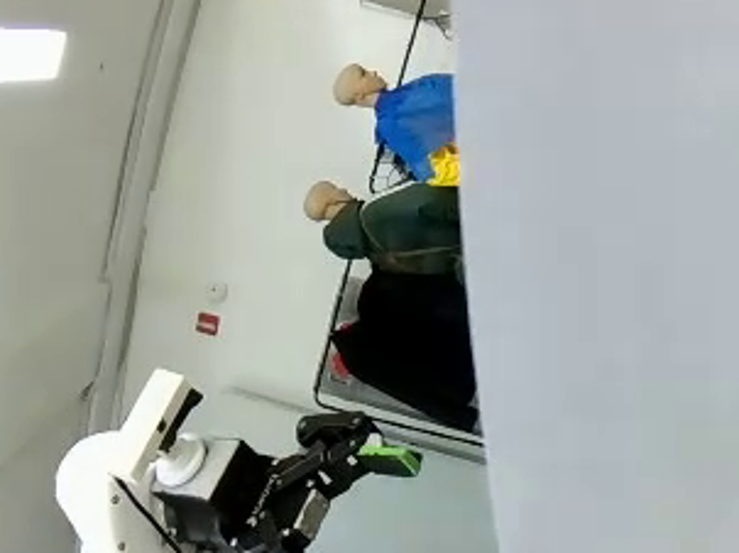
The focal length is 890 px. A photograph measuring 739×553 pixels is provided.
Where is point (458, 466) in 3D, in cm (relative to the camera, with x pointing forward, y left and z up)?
(443.8, -44.5, -96.5)

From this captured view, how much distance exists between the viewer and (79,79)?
10.992ft

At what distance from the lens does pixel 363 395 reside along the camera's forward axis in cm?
442.1

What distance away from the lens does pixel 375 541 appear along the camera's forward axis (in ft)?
14.851

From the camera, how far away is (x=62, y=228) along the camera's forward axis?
11.694 ft

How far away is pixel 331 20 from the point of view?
13.322 feet

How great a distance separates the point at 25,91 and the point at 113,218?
3.886ft

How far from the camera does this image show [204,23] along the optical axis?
4.161 m

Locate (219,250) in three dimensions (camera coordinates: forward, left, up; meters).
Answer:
(4.385, 0.752, 0.134)

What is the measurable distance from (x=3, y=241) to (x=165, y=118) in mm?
1350

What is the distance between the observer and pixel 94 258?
3979 mm

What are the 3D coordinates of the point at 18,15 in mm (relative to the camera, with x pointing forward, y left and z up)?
(2767, 1204, 883)

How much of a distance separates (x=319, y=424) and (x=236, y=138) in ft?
12.385

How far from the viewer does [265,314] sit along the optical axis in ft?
14.506

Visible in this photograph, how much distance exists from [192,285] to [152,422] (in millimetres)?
3955

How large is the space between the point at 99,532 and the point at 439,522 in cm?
404.6

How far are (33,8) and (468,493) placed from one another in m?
3.094

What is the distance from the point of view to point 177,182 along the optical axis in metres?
4.343
